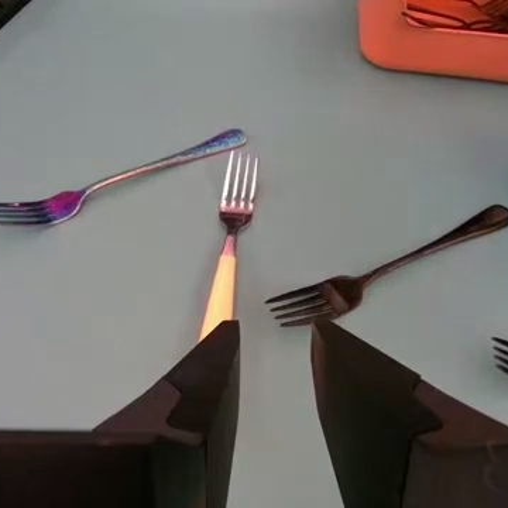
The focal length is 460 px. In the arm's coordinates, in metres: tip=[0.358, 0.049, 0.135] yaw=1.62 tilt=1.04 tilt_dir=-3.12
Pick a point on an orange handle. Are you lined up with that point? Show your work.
Orange handle: pixel (222, 287)
Going straight down, the gripper lands at: (238, 484)
Offset right in the picture ≈ -0.010 m
Offset up in the picture ≈ 0.107 m
Picture right, in the arm's axes = (cos(yaw), sin(yaw)) = (cos(1.62), sin(1.62)) = (-0.049, 0.999)
Picture up, in the arm's axes = (-sin(yaw), cos(yaw)) = (-0.999, -0.049)
Move = offset right · picture right + offset up · picture up = -0.010 · (-0.049, 0.999) + 0.107 · (-0.999, -0.049) = (-0.106, -0.015) m
Target = tip + move = (0.358, 0.049) + (-0.106, -0.015) = (0.252, 0.034) m
Length of the move = √((-0.106)² + (-0.015)²) = 0.107 m
Lined up (within 0.02 m)? 0.107 ≥ 0.02, so no
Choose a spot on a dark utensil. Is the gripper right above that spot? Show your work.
Dark utensil: pixel (326, 298)
Going straight down, the gripper lands at: (238, 484)
Offset right in the picture ≈ 0.055 m
Offset up in the picture ≈ 0.104 m
Picture right, in the arm's axes = (cos(yaw), sin(yaw)) = (cos(1.62), sin(1.62)) = (-0.049, 0.999)
Picture up, in the arm's axes = (-sin(yaw), cos(yaw)) = (-0.999, -0.049)
Move = offset right · picture right + offset up · picture up = 0.055 · (-0.049, 0.999) + 0.104 · (-0.999, -0.049) = (-0.107, 0.050) m
Target = tip + move = (0.358, 0.049) + (-0.107, 0.050) = (0.251, 0.099) m
Length of the move = √((-0.107)² + 0.050²) = 0.118 m
Lined up (within 0.02 m)? 0.118 ≥ 0.02, so no
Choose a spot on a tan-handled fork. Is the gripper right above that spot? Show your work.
Tan-handled fork: pixel (234, 212)
Going straight down, the gripper lands at: (238, 484)
Offset right in the picture ≈ -0.001 m
Offset up in the picture ≈ 0.174 m
Picture right, in the arm's axes = (cos(yaw), sin(yaw)) = (cos(1.62), sin(1.62)) = (-0.049, 0.999)
Picture up, in the arm's axes = (-sin(yaw), cos(yaw)) = (-0.999, -0.049)
Move = offset right · picture right + offset up · picture up = -0.001 · (-0.049, 0.999) + 0.174 · (-0.999, -0.049) = (-0.174, -0.010) m
Target = tip + move = (0.358, 0.049) + (-0.174, -0.010) = (0.184, 0.039) m
Length of the move = √((-0.174)² + (-0.010)²) = 0.174 m
Lined up (within 0.02 m)? 0.174 ≥ 0.02, so no
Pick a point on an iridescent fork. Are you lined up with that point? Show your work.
Iridescent fork: pixel (44, 212)
Going straight down, the gripper lands at: (238, 484)
Offset right in the picture ≈ -0.131 m
Offset up in the picture ≈ 0.166 m
Picture right, in the arm's axes = (cos(yaw), sin(yaw)) = (cos(1.62), sin(1.62)) = (-0.049, 0.999)
Picture up, in the arm's axes = (-sin(yaw), cos(yaw)) = (-0.999, -0.049)
Move = offset right · picture right + offset up · picture up = -0.131 · (-0.049, 0.999) + 0.166 · (-0.999, -0.049) = (-0.159, -0.139) m
Target = tip + move = (0.358, 0.049) + (-0.159, -0.139) = (0.199, -0.090) m
Length of the move = √((-0.159)² + (-0.139)²) = 0.211 m
Lined up (within 0.02 m)? 0.211 ≥ 0.02, so no
